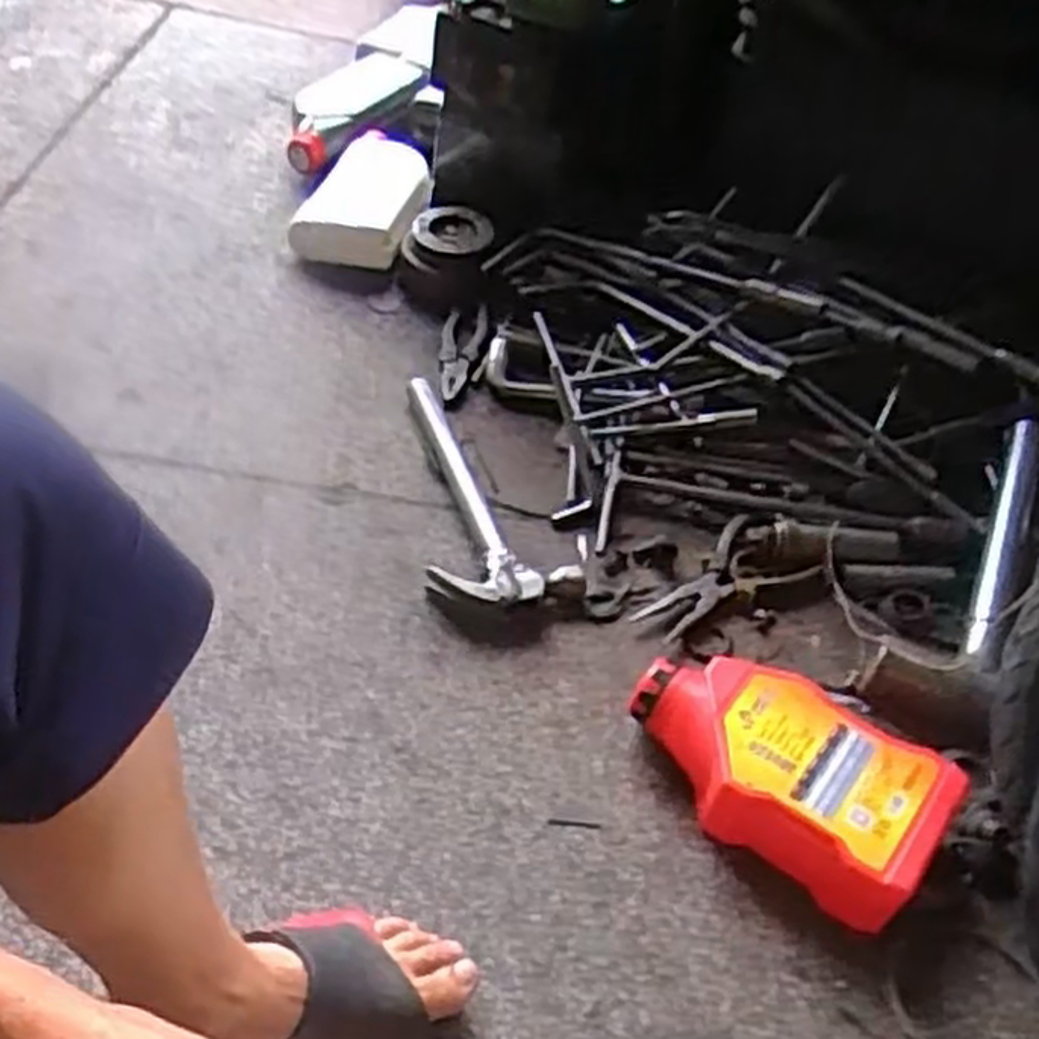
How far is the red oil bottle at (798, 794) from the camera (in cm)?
75.0
